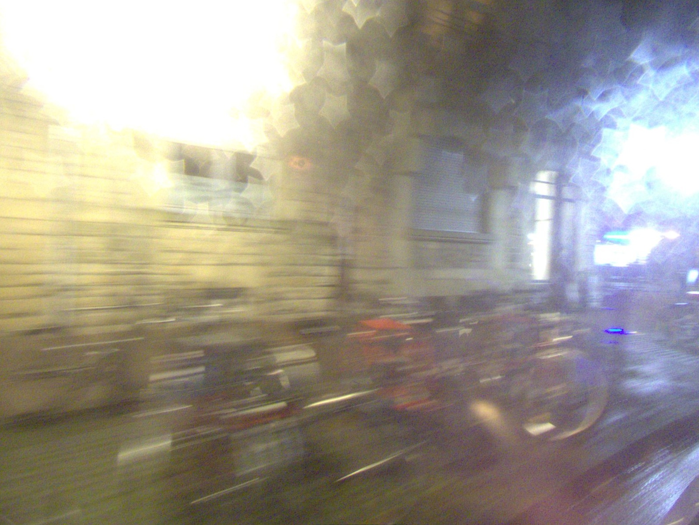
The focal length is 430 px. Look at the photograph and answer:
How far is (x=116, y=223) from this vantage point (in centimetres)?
598

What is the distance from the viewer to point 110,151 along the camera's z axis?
19.4ft

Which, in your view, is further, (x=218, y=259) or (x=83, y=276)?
(x=218, y=259)

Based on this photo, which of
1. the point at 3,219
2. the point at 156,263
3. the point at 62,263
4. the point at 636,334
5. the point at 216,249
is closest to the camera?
the point at 3,219

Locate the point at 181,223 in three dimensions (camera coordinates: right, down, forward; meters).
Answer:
(-2.43, -0.55, 6.40)

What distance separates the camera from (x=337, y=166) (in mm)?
8080

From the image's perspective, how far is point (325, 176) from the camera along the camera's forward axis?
7865mm

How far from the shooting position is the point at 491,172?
9.86 m

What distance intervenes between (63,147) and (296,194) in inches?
131

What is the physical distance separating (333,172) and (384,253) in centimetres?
183

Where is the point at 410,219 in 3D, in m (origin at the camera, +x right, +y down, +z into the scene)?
(1.26, -0.85, 8.85)

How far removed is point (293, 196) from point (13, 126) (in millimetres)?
3807

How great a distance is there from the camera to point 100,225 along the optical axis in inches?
229

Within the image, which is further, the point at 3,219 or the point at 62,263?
the point at 62,263

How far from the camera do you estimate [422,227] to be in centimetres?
888

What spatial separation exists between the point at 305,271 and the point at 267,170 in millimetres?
1917

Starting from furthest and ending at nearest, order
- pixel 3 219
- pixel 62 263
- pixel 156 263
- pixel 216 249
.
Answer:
pixel 216 249 → pixel 156 263 → pixel 62 263 → pixel 3 219

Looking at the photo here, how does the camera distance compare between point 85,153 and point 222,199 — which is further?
point 222,199

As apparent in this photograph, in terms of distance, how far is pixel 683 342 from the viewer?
6.95 metres

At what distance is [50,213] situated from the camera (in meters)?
5.68

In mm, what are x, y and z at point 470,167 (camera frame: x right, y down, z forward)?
(2755, -2064, 9729)

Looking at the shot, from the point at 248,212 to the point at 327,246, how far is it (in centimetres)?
150

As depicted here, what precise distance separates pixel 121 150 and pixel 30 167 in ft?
3.40
